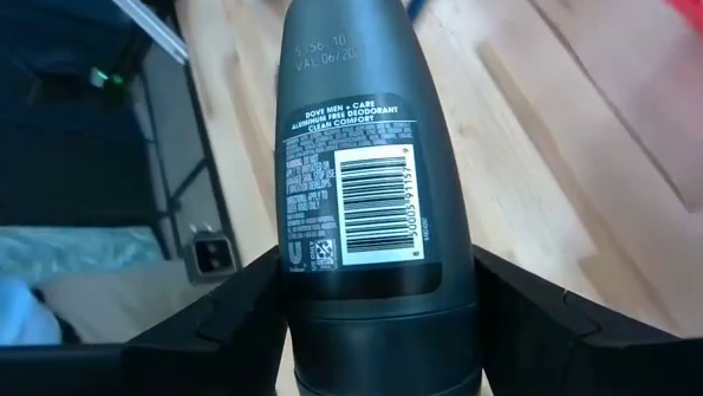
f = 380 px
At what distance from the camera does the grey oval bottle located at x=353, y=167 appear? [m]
Around 0.078 m

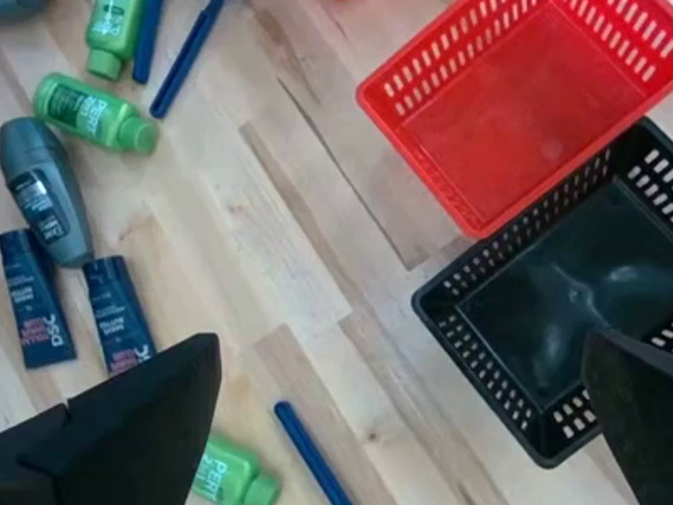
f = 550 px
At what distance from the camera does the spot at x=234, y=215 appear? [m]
Around 0.390 m

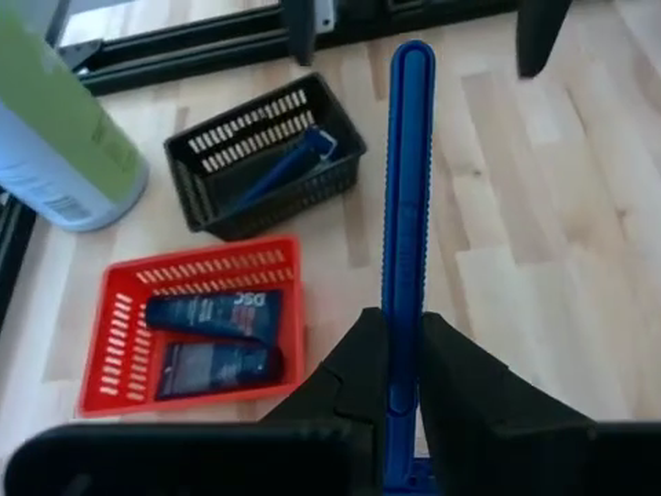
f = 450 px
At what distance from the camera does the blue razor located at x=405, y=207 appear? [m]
Around 0.099 m

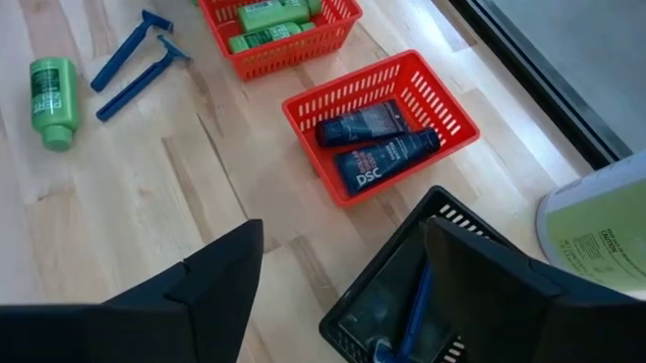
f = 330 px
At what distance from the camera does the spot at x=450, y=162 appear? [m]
Around 0.356 m

